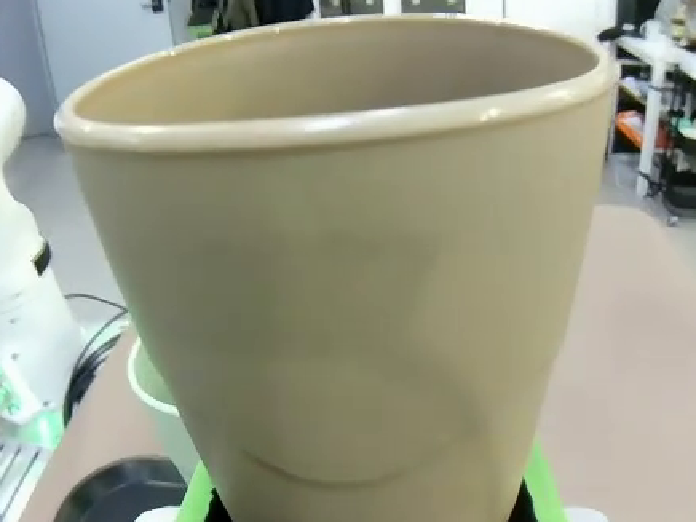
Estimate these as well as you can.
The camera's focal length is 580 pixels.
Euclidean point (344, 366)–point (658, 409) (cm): 41.8
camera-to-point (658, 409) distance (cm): 39.5
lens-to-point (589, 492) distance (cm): 34.1
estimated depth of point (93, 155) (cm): 6.6
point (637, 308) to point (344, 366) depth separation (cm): 43.6
